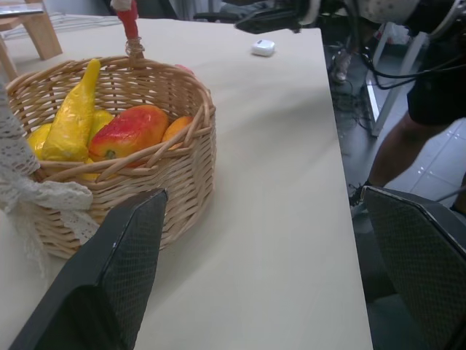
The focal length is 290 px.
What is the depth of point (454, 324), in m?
0.061
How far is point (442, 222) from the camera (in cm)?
6.7
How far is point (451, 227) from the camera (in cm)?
6.6
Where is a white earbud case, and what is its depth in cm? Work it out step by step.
Location: (263, 47)
Endpoints: (252, 46), (275, 50)
Size in the image = √((275 - 252)² + (50 - 46)²) = 23 px
Physical size ≈ 5.2 cm
Distance from the camera = focal length · physical size / size in the image = 290 · 5.2 / 23 = 65.6 cm
